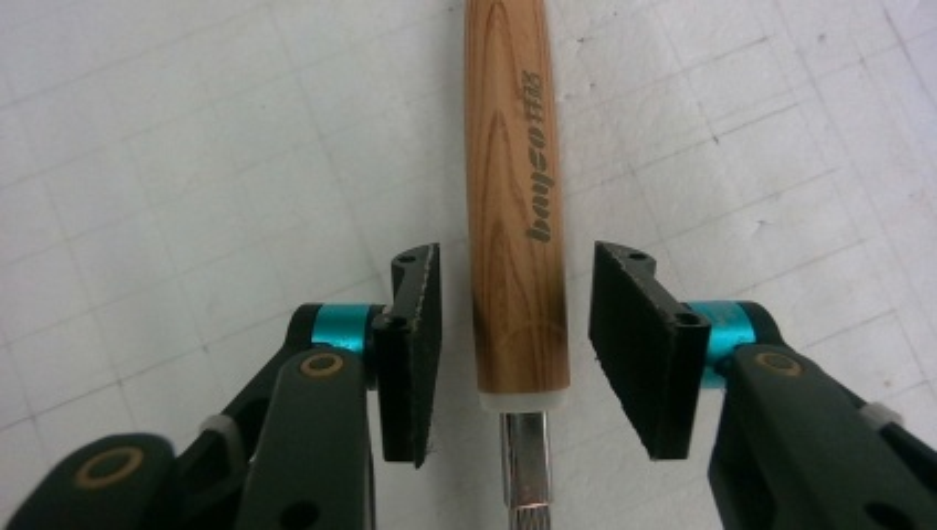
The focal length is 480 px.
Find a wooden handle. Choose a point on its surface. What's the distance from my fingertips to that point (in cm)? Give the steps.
Where the fingertips would meet: pixel (505, 292), depth ≈ 11.2 cm
Wooden handle: pixel (516, 213), depth ≈ 8.5 cm
Forward = object depth - fingertip depth = 8.5 - 11.2 = -2.7 cm
Right of the fingertips ≈ 0.0 cm
Down from the fingertips ≈ -1.6 cm
Straight-line distance = √(forward² + right² + down²) = √((-2.7)² + 0.0² + (-1.6)²) = 3.1 cm
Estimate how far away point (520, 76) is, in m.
0.09
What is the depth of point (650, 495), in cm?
11.7
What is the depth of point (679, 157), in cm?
12.2
